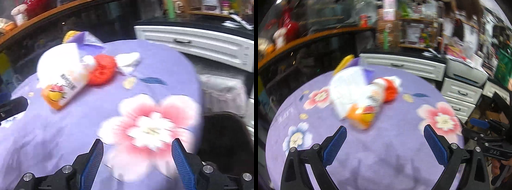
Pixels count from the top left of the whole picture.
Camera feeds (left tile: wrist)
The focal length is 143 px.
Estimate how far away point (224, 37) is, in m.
0.506
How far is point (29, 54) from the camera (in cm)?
126.4
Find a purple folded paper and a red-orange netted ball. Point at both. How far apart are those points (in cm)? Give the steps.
Purple folded paper: at (88, 42), depth ≈ 36.9 cm
Red-orange netted ball: at (102, 70), depth ≈ 31.5 cm
Gap across the image ≈ 11.9 cm
Depth gap = 36.9 - 31.5 = 5.4 cm
Total distance = sqrt(gap across the image^2 + depth gap^2) = sqrt(11.9^2 + 5.4^2) = 13.1 cm
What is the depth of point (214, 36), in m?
0.544
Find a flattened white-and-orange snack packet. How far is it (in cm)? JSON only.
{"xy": [63, 92], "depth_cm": 26.7}
